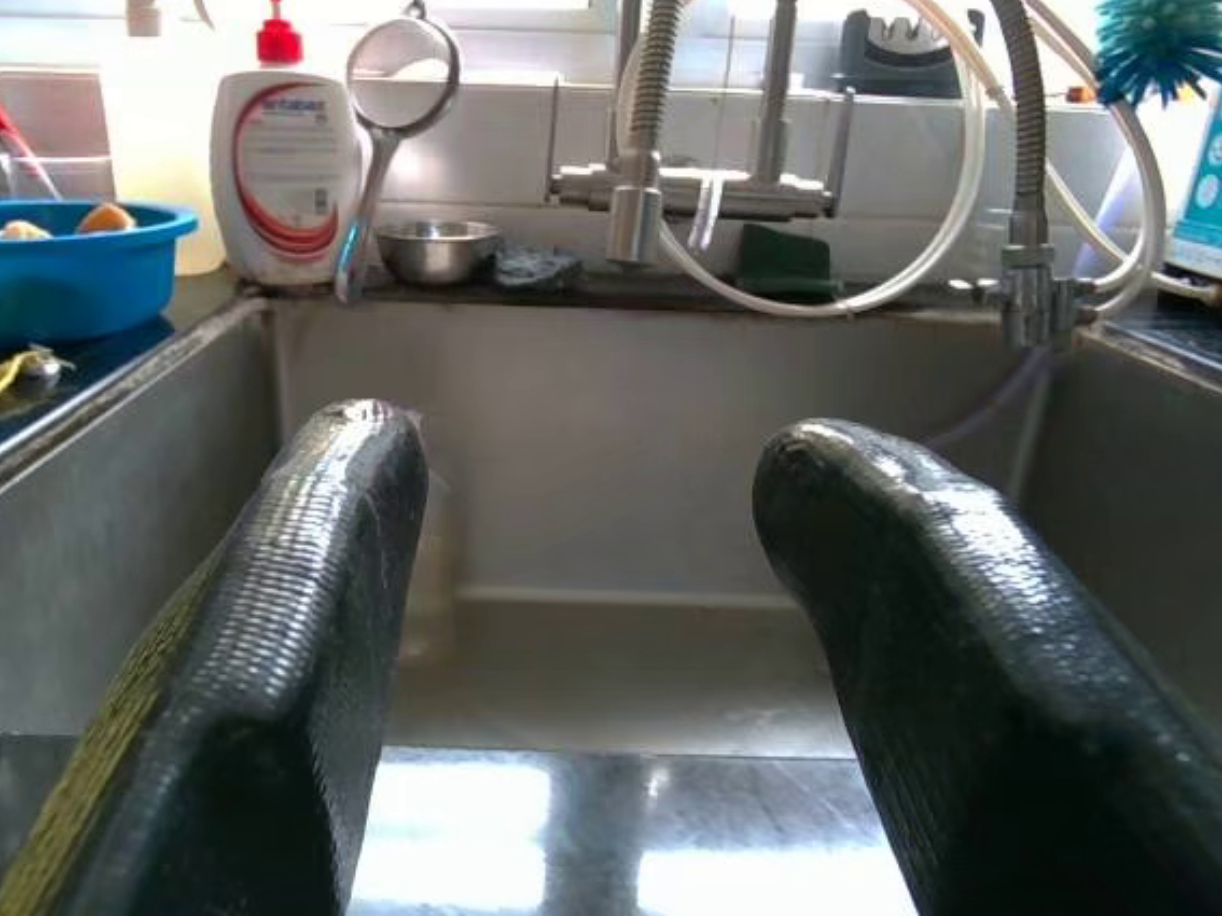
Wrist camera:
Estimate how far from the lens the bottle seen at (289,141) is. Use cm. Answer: About 53.4 centimetres from the camera.
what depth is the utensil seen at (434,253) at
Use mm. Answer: Somewhere near 555 millimetres.
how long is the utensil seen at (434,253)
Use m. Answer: About 0.075 metres, I think.
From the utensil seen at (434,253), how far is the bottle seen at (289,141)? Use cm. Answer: ~11.2 centimetres
